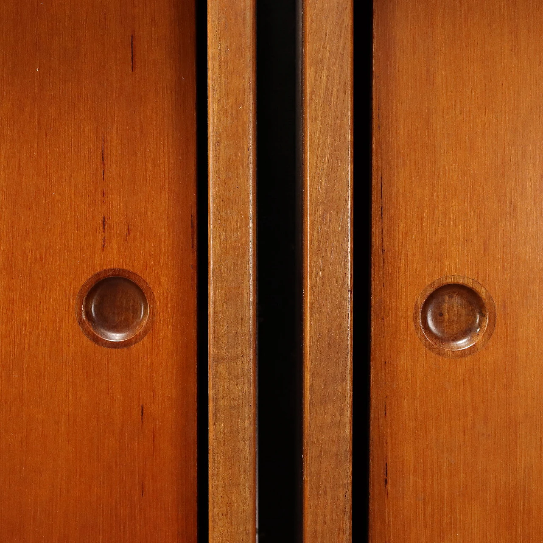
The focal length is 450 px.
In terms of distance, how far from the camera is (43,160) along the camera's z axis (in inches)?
13.8

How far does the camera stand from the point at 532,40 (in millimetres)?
351

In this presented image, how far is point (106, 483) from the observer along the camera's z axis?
1.15 ft

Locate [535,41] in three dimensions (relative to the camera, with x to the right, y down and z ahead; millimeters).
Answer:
(206, -180, 351)

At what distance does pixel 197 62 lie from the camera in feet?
1.16

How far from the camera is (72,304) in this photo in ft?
1.16

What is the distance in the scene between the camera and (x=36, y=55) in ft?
1.15

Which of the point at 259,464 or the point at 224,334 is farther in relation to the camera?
the point at 259,464

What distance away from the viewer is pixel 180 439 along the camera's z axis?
36 centimetres

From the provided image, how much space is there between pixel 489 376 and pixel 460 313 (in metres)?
0.05

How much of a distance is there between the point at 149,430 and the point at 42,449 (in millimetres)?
85

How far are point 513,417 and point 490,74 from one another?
0.27 metres

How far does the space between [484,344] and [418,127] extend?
176 mm

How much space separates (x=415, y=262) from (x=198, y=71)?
0.23 meters

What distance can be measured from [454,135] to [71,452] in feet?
1.27

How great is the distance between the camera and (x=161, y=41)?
0.35 m

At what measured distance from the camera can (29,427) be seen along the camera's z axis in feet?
1.16

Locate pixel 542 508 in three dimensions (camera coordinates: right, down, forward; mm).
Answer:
(213, 186, 353)

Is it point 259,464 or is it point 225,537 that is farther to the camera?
point 259,464

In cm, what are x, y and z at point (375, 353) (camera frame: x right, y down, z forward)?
(8, 6, 35)
